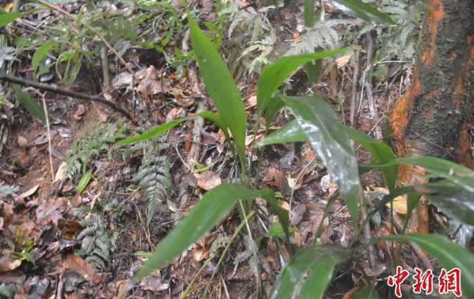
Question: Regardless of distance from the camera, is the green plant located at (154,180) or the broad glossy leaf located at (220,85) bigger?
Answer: The broad glossy leaf wins.

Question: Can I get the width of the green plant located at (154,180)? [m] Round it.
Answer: I'd estimate 0.1 m.

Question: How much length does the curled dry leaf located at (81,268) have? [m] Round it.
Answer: That's around 0.1 m.

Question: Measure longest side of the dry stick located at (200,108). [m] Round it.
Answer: Maybe 0.3 m.

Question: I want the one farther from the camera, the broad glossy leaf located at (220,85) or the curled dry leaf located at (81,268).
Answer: The curled dry leaf, I'd say.

